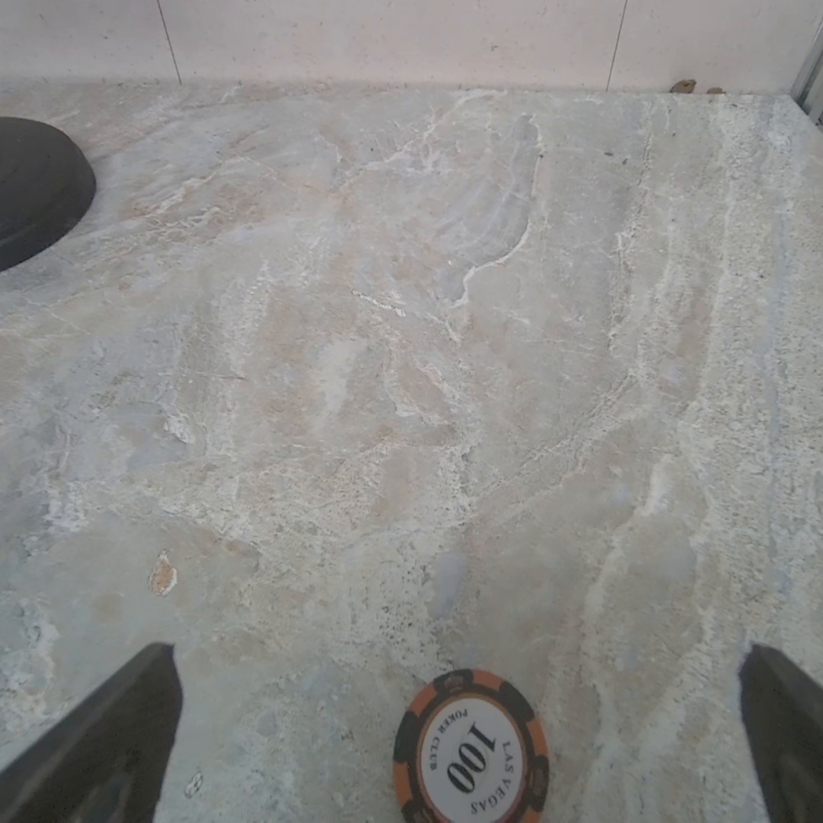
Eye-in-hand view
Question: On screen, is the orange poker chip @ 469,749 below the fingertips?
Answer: Yes.

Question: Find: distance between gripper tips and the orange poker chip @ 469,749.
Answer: Around 7.3 cm, I'd say.

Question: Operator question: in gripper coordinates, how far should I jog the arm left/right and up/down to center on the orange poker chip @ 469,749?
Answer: It's 0.3 cm right and 6.7 cm down.

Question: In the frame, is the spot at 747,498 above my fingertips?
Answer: Yes.

